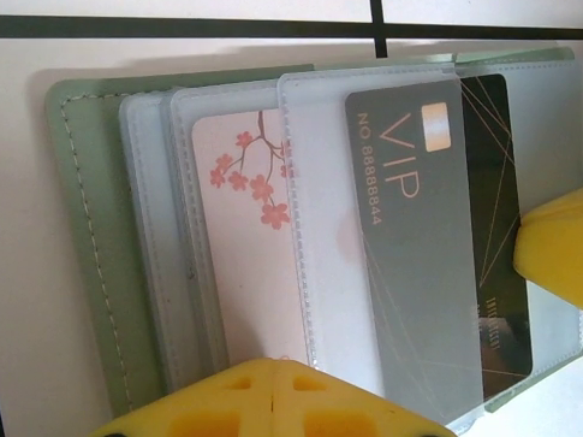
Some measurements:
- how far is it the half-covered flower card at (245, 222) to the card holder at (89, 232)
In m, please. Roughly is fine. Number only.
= 0.03
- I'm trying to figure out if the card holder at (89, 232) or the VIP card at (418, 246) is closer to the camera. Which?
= card holder
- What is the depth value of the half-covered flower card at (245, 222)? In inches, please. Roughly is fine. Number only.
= 4
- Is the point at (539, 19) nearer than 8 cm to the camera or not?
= no
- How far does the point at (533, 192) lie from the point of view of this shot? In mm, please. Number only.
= 141
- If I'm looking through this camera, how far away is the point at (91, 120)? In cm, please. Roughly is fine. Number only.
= 9
